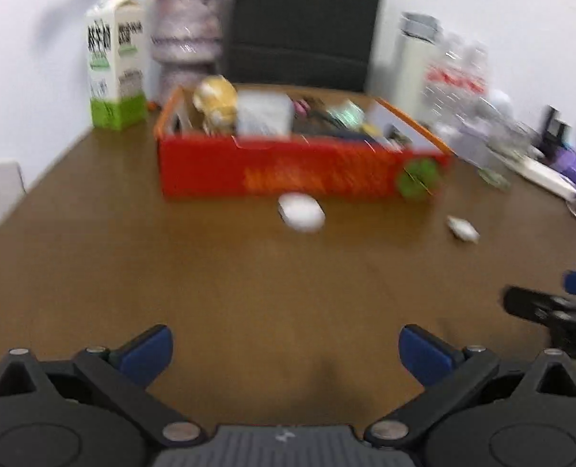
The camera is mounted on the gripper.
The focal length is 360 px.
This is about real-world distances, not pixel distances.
Q1. Estimate the distance that separates the spot at (469, 368) and the spot at (196, 10).
A1. 60.9 cm

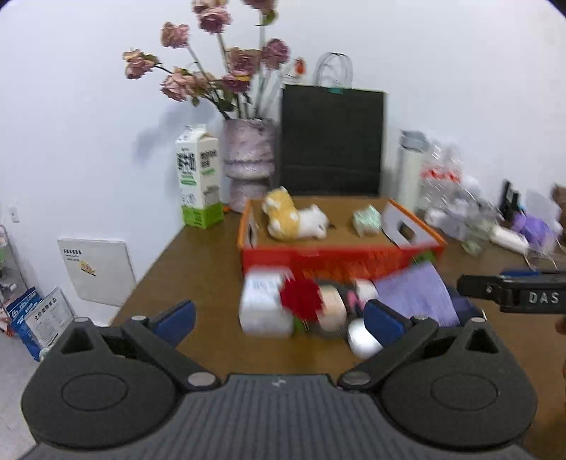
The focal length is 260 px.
Q2. Estimate the distance that separates the spot at (409, 95) and the spot at (255, 258).
A2. 63.9 cm

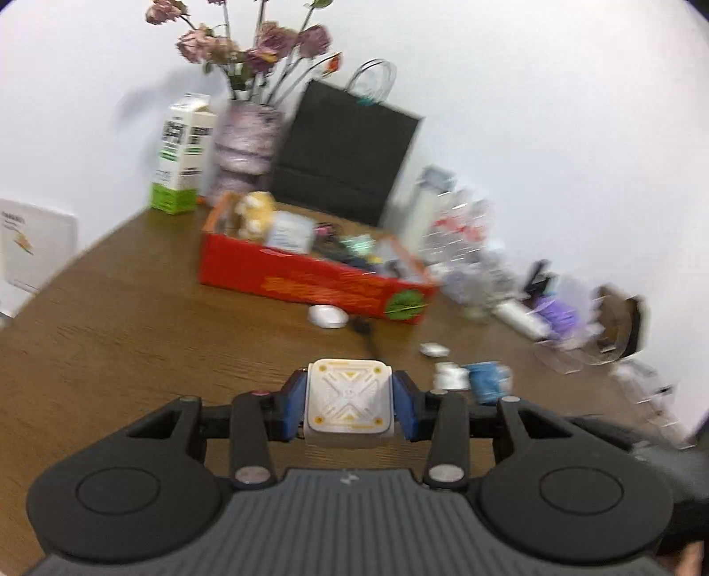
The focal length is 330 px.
Q3. Estimate the distance that separates the spot at (214, 376) and the spot at (194, 497).
A3. 24.8 cm

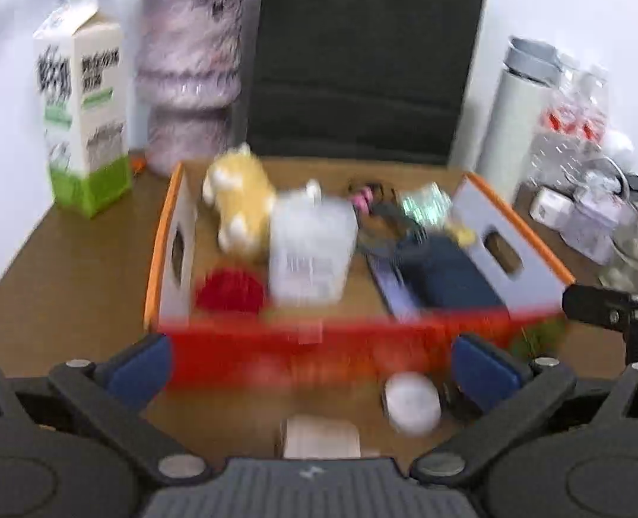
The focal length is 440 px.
Q4. Estimate the distance that separates the spot at (530, 402) and the spot at (408, 244).
A4. 32.9 cm

